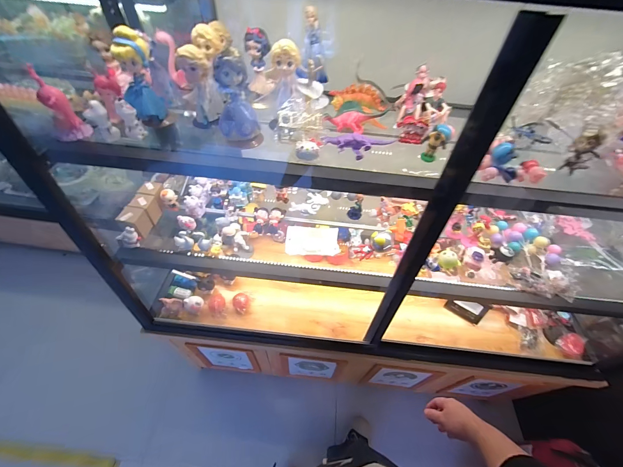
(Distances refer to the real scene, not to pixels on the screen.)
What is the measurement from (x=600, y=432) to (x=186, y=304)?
1.62 metres

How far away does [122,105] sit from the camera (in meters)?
0.47

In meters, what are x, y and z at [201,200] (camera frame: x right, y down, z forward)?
(-0.327, -0.098, 0.792)

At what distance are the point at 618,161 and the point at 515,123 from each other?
0.19m

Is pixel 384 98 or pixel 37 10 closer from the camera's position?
pixel 384 98

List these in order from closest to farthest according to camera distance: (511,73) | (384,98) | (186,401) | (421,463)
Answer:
(511,73), (384,98), (421,463), (186,401)

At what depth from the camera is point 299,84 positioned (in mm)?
518

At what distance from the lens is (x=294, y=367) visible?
43.16 inches

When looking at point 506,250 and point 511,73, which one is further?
point 506,250

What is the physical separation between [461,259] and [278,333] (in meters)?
0.60

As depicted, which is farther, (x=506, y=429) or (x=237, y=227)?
(x=506, y=429)

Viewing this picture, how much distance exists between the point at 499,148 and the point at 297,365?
98.9cm

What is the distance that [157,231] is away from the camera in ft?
3.27

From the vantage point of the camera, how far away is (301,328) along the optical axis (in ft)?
2.92

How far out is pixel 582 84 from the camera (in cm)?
59.7

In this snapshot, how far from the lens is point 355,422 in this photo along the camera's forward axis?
1262 mm

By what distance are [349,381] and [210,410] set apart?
0.72m

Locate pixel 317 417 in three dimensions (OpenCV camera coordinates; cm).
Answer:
(2.9, 90.6, 130.4)

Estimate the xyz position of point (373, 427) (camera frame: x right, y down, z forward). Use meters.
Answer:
(0.289, 0.903, 1.237)

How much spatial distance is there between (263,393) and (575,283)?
4.505 feet

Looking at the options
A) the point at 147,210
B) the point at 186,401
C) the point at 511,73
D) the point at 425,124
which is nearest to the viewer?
the point at 511,73

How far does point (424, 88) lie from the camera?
0.61 metres

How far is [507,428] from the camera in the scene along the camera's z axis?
134.6 centimetres
